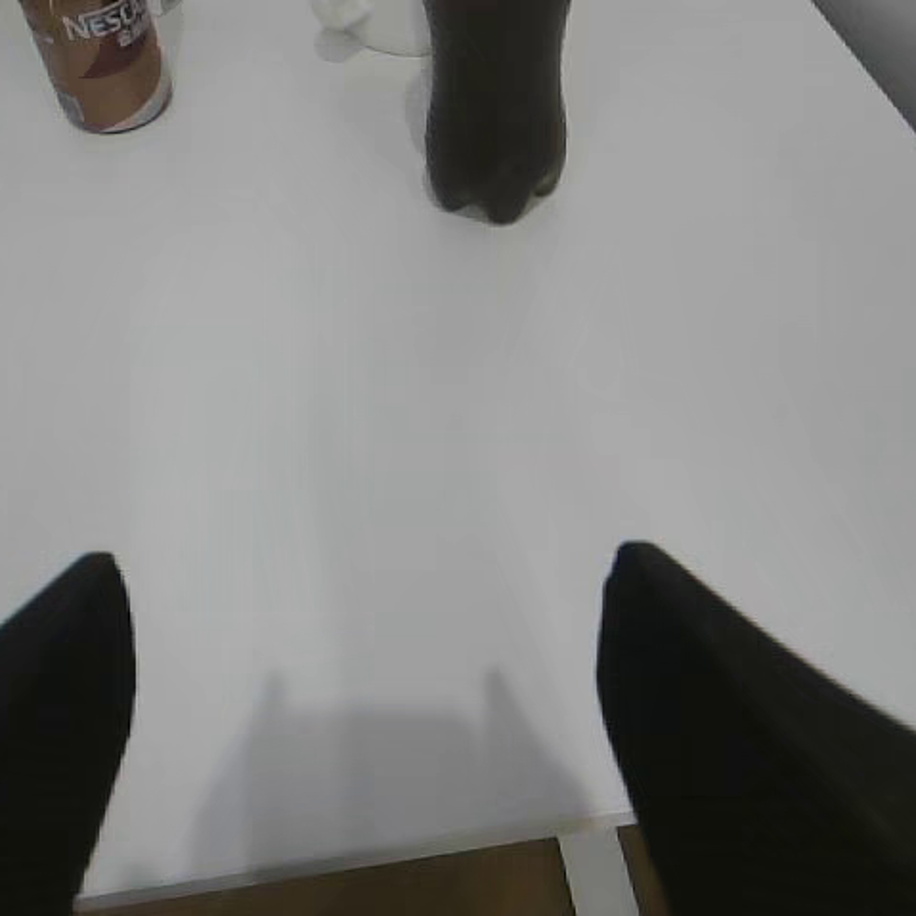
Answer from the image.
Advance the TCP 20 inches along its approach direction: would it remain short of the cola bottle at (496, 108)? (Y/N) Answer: N
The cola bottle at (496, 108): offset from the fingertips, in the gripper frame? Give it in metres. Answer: The TCP reaches the cola bottle at (496, 108) after a tool-frame translation of 0.049 metres to the right, 0.037 metres up and 0.248 metres forward.
